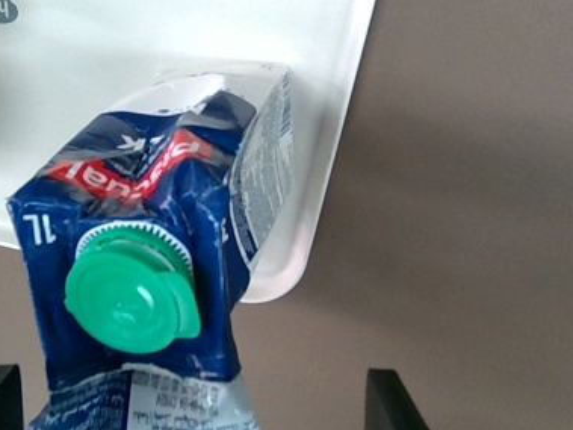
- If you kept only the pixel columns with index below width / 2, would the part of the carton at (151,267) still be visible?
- Yes.
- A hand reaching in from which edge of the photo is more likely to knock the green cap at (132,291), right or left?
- Left.
